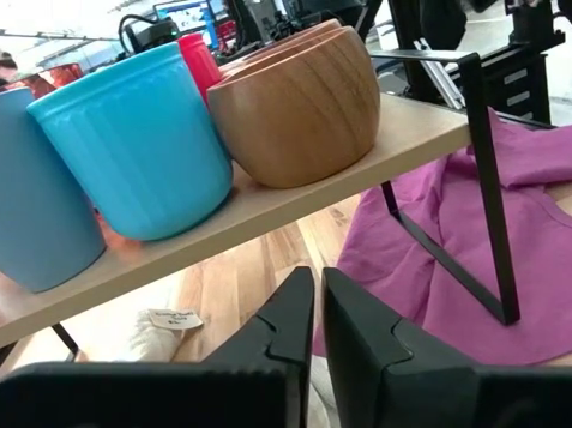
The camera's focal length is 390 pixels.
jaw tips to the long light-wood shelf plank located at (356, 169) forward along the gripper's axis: 10.3 centimetres
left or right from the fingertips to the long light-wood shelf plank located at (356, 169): right
